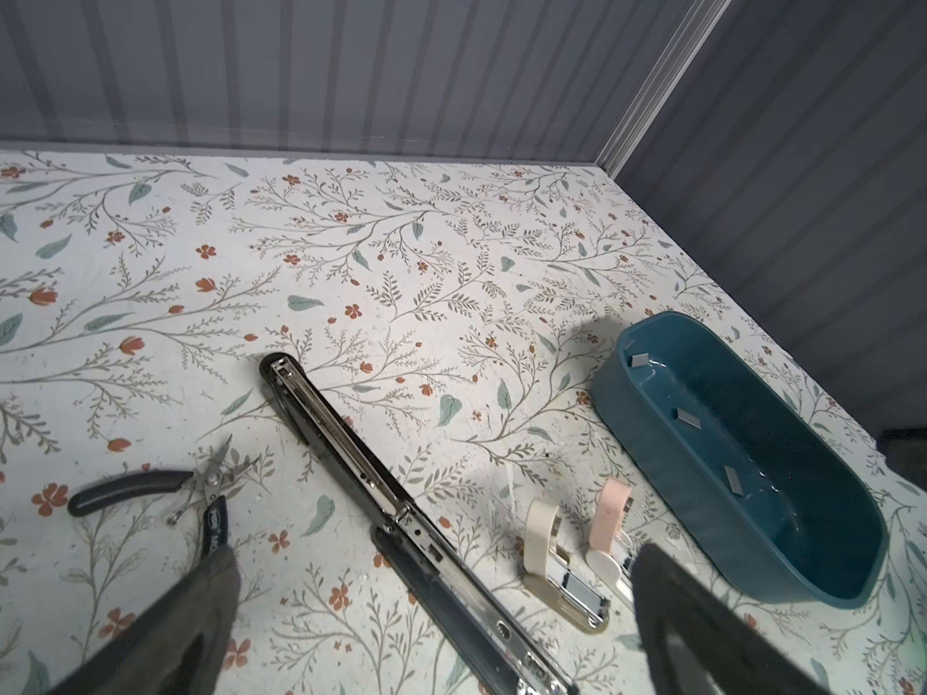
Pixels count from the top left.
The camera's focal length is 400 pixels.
Query: how far left or right do the fingers have to go to be in line with the pliers
Result: 7.0 inches left
Query: The pliers — how far ahead of the fingertips along the approach axis?
Result: 4.6 inches
